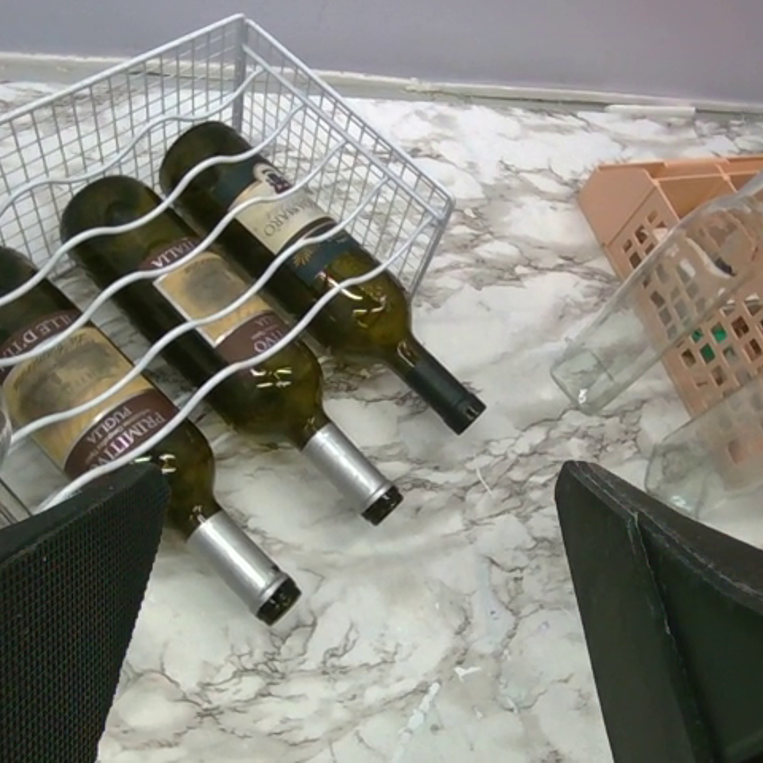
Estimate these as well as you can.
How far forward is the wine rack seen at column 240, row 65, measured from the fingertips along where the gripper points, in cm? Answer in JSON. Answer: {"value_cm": 42.3}
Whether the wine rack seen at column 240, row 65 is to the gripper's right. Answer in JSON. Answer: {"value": false}
